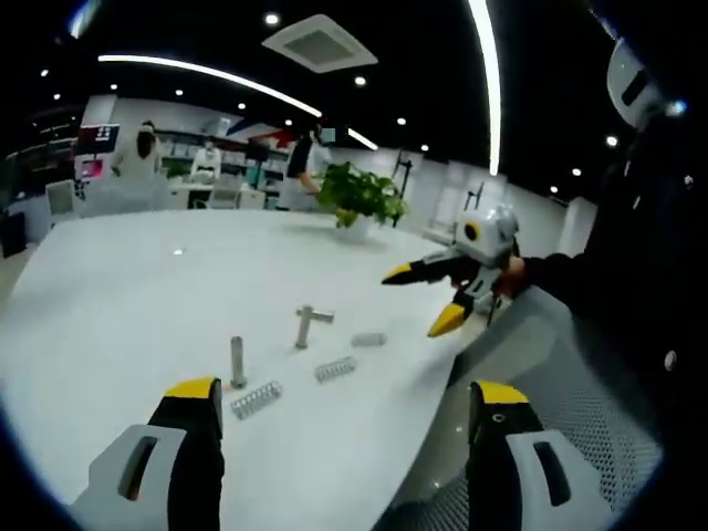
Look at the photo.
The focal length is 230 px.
> How big is the depth gap between pixel (408, 297) and pixel (185, 387)? A rough figure will do.
approx. 48 cm
> For my depth test, please say which of pixel (278, 143) and the potted plant at (360, 198) is the farther object.
pixel (278, 143)
> At what distance from the camera does pixel (419, 356) appear? A rough figure will do.
approx. 33 cm
> So how far away from us is pixel (272, 377) in this picture? A rough figure will do.
approx. 22 cm
